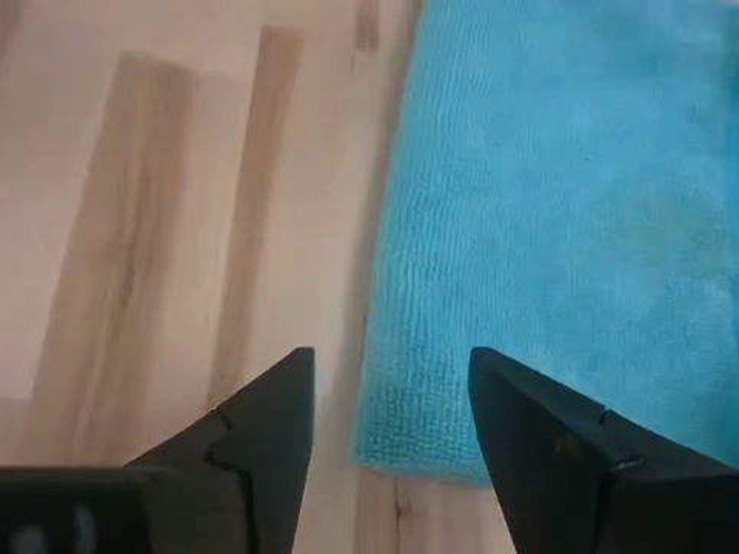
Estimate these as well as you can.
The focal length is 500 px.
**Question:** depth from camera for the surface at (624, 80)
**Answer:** 8.8in

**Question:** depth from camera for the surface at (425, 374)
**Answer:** 6.1in

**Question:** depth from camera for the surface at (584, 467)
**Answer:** 2.6in

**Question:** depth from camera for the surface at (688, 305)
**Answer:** 7.7in

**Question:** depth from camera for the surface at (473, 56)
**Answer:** 7.9in

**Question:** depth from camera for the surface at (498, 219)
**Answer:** 7.2in

